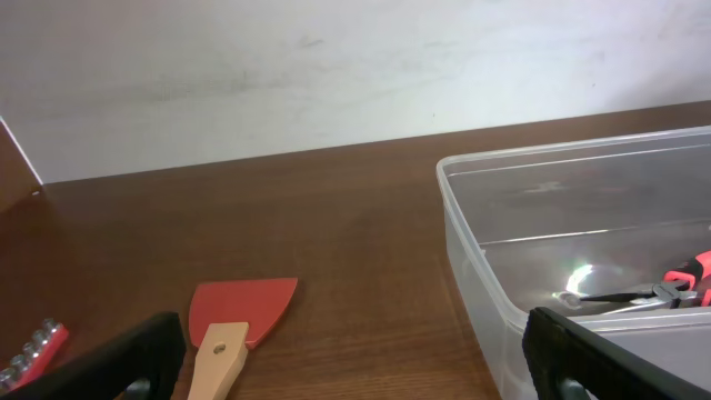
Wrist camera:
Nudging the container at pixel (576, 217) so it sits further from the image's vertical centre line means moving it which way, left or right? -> Right
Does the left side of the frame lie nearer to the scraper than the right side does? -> Yes
